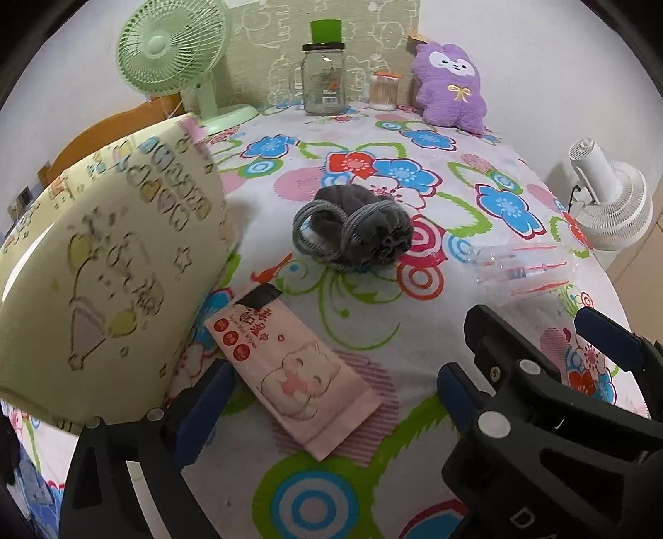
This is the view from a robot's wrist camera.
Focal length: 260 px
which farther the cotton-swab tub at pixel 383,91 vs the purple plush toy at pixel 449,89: The cotton-swab tub.
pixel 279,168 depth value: 241 mm.
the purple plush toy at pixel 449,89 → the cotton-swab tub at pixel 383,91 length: 127 mm.
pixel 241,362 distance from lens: 110 mm.
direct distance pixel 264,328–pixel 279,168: 190 mm.
